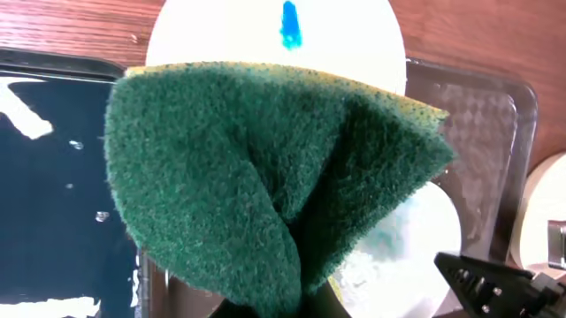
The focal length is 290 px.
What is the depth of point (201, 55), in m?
0.179
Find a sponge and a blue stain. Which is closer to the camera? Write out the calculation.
Sponge: at (268, 155), depth ≈ 7.7 cm
Blue stain: at (289, 31), depth ≈ 20.0 cm
Comparison: 7.7 < 20.0
Closer: sponge
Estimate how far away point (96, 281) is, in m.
0.198
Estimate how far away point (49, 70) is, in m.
0.168
